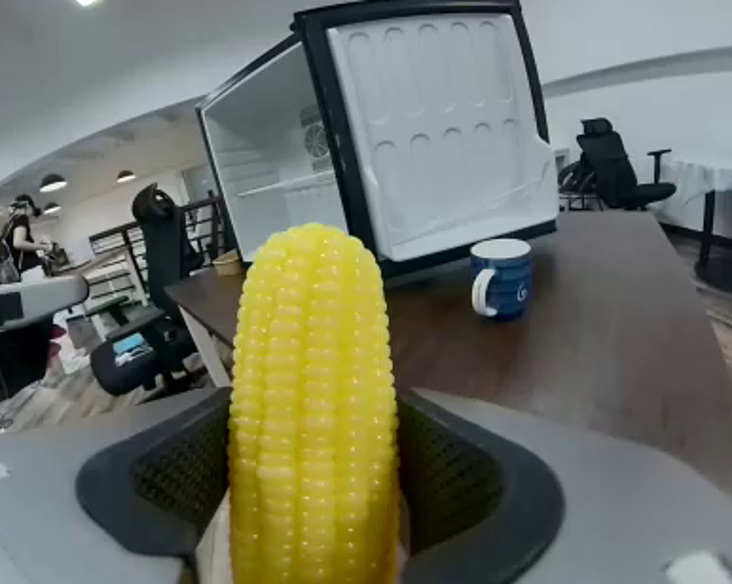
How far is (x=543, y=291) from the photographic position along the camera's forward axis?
1.314ft

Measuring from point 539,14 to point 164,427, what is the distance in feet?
15.406

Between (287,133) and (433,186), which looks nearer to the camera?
(433,186)

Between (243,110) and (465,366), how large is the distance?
0.758m

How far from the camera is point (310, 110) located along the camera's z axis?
2.137 ft

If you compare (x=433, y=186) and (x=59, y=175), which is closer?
(x=433, y=186)

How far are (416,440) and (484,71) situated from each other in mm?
557

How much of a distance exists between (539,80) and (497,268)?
1.317ft

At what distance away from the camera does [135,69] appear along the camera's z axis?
186.2 centimetres

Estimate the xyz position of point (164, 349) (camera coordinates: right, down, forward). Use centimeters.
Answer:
(-80.6, 26.6, 100.0)

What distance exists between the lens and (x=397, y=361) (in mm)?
345

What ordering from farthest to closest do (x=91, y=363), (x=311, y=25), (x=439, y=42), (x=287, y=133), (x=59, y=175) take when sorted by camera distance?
1. (x=59, y=175)
2. (x=91, y=363)
3. (x=287, y=133)
4. (x=439, y=42)
5. (x=311, y=25)

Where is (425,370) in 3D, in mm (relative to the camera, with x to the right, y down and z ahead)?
(66, 87, 320)

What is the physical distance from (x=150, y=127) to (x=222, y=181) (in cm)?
423.9

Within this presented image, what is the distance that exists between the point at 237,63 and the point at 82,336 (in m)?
3.656

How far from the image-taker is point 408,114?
406 mm

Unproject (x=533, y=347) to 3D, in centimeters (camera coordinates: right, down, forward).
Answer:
(18.7, 6.6, 31.0)

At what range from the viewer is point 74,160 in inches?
102.36

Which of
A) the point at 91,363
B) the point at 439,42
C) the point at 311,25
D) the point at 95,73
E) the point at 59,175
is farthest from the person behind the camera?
the point at 59,175

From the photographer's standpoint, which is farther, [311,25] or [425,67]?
[425,67]

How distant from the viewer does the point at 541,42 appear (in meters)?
2.557

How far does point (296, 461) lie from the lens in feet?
0.292

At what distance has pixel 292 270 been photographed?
0.095 meters
